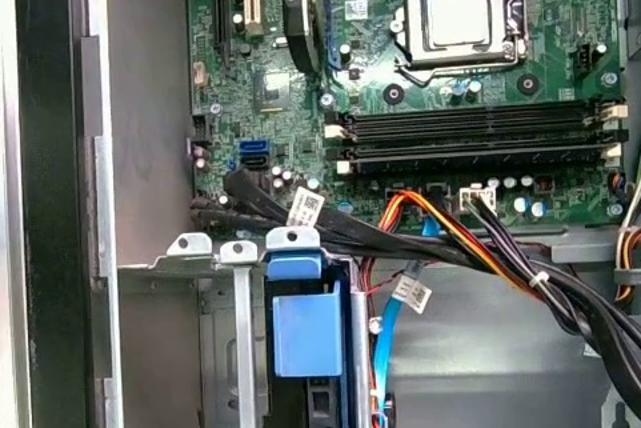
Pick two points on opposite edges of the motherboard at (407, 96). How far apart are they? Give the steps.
True size ≈ 24.5 cm
Edge pixels: (192, 96), (623, 96)
Size in pixels = 623 - 192 = 431 px
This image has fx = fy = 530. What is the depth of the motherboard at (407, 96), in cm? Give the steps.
Distance from the camera = focal length · true size / size in pixels = 530 · 24.5 / 431 = 30.1 cm
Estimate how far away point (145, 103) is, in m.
0.26
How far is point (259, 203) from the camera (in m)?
0.26
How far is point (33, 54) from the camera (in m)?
0.16
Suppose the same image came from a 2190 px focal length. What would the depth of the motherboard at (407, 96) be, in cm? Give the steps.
Distance from the camera = focal length · true size / size in pixels = 2190 · 24.5 / 431 = 124.5 cm
